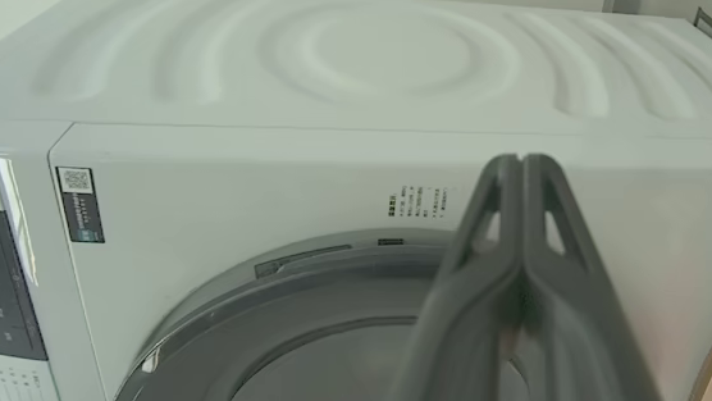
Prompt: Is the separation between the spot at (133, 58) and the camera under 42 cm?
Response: no

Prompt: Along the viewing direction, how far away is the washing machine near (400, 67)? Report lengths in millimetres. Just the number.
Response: 658

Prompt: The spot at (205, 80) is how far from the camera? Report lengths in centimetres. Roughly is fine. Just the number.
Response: 60

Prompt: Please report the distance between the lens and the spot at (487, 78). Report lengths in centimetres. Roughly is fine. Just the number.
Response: 64

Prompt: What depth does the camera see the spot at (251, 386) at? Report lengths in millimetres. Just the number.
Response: 607

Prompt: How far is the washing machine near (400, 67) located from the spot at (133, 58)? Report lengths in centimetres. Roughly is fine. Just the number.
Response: 25

